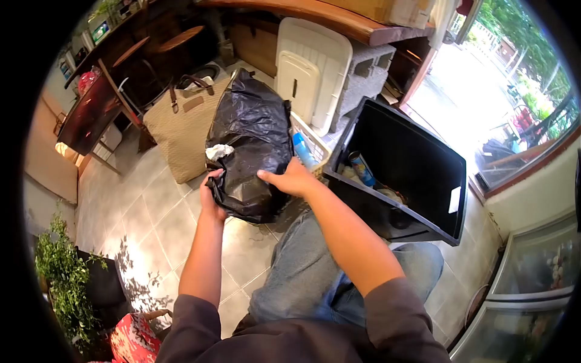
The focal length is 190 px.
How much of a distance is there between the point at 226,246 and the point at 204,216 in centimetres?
56.2

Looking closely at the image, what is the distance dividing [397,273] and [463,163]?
537 millimetres

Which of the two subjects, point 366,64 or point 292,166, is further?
point 366,64

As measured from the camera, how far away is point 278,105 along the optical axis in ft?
1.756

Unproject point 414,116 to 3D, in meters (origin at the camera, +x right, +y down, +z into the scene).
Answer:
(0.767, -0.534, 1.097)

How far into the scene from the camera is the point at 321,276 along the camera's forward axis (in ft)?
1.180

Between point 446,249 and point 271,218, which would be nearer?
point 271,218

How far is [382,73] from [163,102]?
1181 millimetres

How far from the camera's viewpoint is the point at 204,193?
377mm

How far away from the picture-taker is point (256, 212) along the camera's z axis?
407 mm

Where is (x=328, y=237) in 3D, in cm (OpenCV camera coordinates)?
(3.8, 8.1, 31.7)

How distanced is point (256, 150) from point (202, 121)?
52.7cm

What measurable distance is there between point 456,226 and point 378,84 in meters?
0.815

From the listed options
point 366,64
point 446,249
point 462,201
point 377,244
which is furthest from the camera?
point 446,249

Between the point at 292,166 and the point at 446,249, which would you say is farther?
the point at 446,249

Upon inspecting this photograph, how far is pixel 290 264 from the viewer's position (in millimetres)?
358

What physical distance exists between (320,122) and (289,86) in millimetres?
271

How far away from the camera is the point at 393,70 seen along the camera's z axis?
37.95 inches

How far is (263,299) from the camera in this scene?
1.187 feet

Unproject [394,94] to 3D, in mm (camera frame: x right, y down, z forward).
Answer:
(590, -652, 1034)

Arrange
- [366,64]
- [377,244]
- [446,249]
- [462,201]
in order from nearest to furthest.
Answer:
[377,244], [462,201], [366,64], [446,249]

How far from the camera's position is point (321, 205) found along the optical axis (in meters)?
0.329

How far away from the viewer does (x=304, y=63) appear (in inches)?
27.85
